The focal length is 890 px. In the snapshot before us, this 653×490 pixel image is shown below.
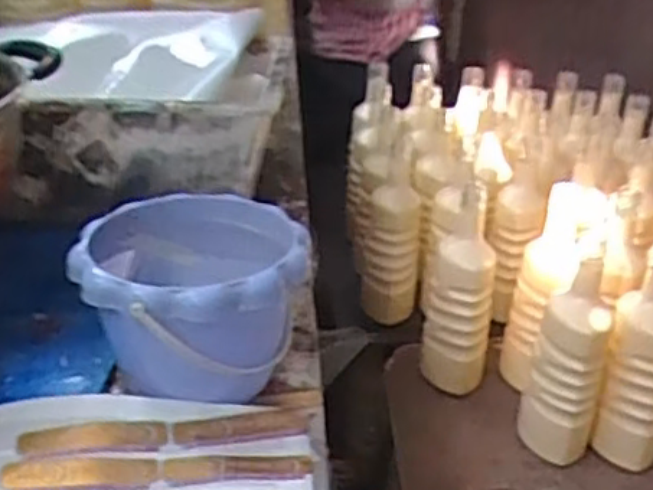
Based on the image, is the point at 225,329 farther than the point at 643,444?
No

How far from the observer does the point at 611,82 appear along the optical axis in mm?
1565

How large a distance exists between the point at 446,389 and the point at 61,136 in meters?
0.58

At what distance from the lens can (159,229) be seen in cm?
64.3

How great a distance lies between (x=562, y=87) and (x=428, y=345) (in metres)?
0.68

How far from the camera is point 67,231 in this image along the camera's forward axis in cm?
84.8

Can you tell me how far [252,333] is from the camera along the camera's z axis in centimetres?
56.1

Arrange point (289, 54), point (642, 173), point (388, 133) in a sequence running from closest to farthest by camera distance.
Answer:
point (289, 54), point (642, 173), point (388, 133)

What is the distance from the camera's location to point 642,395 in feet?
3.13

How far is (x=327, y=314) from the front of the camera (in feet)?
5.08

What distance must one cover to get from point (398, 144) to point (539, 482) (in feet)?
1.76

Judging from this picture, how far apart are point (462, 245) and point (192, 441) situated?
0.56 metres

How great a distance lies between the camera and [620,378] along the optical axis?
0.95 metres

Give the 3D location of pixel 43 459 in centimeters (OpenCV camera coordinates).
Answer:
(-17.3, 13.1, 54.1)

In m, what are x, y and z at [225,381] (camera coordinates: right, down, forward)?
(-0.066, 0.089, 0.580)

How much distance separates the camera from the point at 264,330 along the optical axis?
56.6 centimetres

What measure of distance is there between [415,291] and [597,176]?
31.2 centimetres

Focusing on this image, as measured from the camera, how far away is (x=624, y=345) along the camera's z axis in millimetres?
937

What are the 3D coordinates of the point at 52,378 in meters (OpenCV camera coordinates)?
(-0.198, 0.097, 0.640)

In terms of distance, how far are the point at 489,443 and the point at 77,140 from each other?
57.5cm

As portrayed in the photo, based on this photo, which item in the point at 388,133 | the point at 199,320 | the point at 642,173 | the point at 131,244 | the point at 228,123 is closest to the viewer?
the point at 199,320

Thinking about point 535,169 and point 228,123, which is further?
point 535,169

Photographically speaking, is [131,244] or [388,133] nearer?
[131,244]
